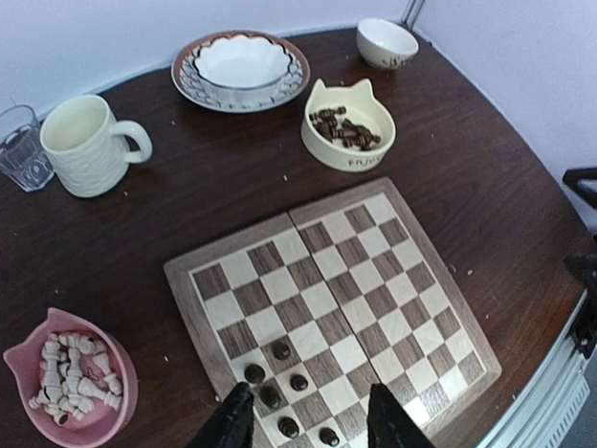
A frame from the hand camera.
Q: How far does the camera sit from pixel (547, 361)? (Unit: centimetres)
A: 34.1 centimeters
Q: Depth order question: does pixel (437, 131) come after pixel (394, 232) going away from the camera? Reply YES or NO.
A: YES
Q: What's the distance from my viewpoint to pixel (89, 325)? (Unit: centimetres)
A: 24.8 centimeters
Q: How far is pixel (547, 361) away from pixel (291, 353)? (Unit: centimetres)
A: 38.1 centimeters
